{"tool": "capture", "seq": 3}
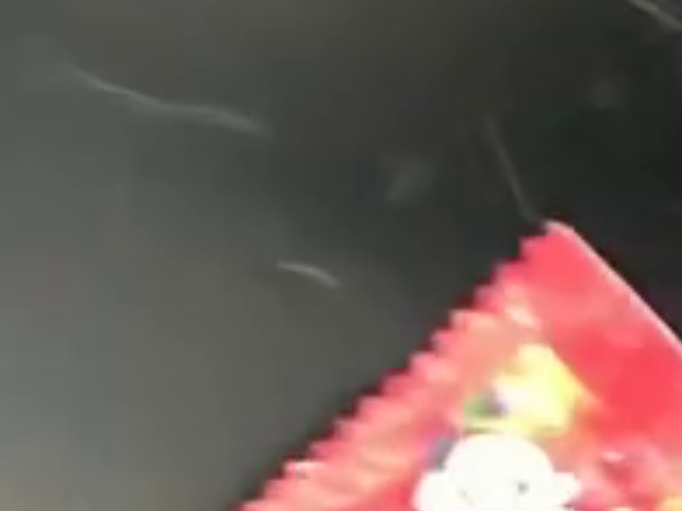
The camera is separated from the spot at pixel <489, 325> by 0.130 meters.
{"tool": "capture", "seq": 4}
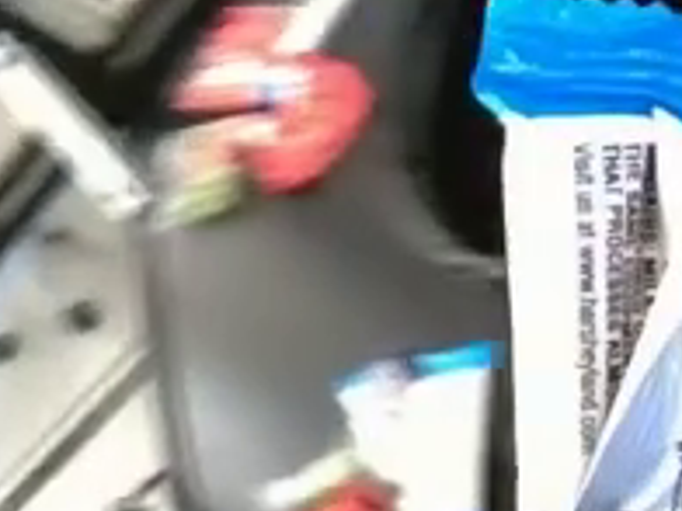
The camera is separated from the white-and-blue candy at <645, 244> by 0.109 meters.
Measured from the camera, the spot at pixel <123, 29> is 0.847 meters away.
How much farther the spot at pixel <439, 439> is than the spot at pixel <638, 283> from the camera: 0.345 meters.
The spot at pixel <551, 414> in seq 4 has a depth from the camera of 0.107 meters.
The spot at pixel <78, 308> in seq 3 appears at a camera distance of 0.145 meters.
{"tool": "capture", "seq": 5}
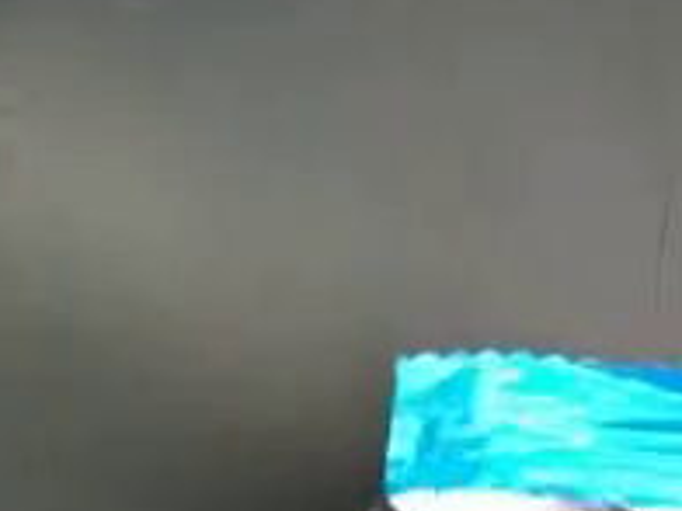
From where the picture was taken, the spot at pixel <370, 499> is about 0.101 meters away.
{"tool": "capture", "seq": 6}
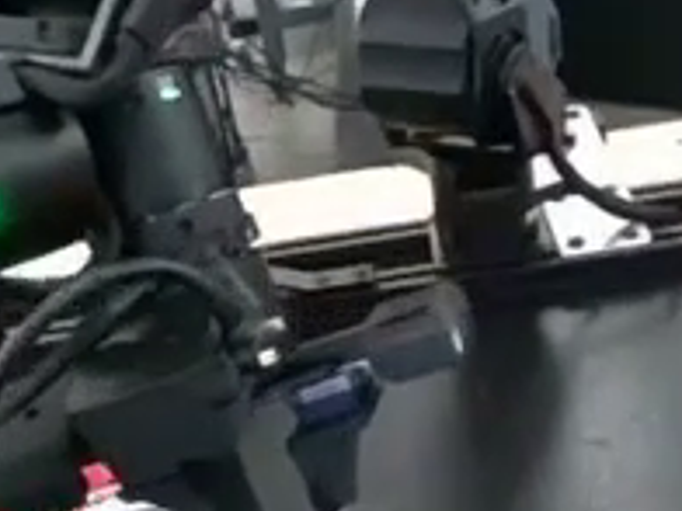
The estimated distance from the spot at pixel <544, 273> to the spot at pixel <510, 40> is 0.128 meters.
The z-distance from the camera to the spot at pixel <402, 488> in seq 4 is 0.462 meters.
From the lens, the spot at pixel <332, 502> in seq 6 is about 0.404 meters away.
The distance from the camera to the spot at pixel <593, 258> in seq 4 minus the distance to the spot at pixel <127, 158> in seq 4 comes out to -0.686 meters.
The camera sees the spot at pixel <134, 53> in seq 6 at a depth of 0.355 meters.
